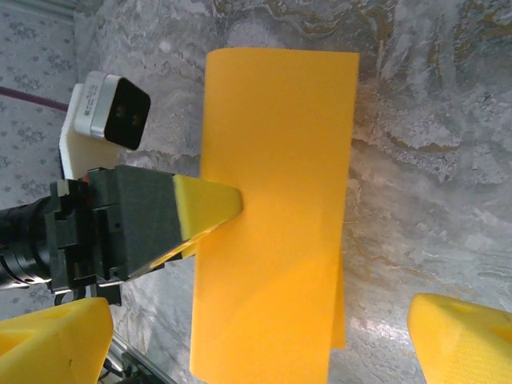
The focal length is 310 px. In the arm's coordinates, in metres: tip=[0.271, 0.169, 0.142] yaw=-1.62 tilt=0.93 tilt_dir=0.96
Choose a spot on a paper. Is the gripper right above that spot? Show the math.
Paper: at (276, 160)
Going straight down, the gripper lands at: (427, 250)
Error right in the image ~ -0.054 m
Error up in the image ~ 0.053 m
Image right, in the arm's axes = (cos(yaw), sin(yaw)) = (cos(-1.62), sin(-1.62)) = (-0.049, -0.999)
Image up, in the arm's axes = (-sin(yaw), cos(yaw)) = (0.999, -0.049)
Move = error right * image right + error up * image up = -0.054 * (-0.049, -0.999) + 0.053 * (0.999, -0.049) = (0.056, 0.051) m
Target = tip + move = (0.271, 0.169) + (0.056, 0.051) = (0.327, 0.220) m
Length of the move = sqrt(0.056**2 + 0.051**2) = 0.076 m
Lined up (within 0.02 m)? 0.076 >= 0.02, so no
